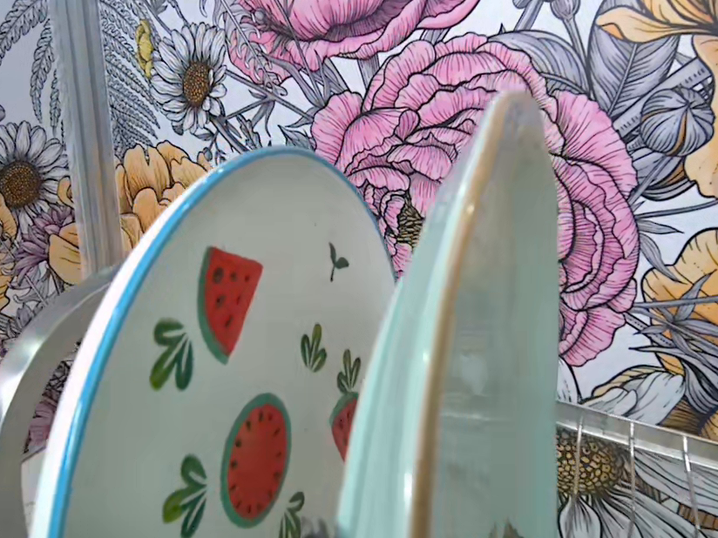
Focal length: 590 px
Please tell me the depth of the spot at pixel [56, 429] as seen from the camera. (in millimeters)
Close to 124mm.
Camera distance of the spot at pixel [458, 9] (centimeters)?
Estimated at 50.8cm.
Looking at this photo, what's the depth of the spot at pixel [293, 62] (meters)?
Its depth is about 0.608m.
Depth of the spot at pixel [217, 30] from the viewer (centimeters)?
It's 64.1cm away.
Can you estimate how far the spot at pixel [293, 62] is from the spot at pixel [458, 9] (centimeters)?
The distance is about 18.8cm.
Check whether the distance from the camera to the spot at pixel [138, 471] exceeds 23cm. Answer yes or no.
no
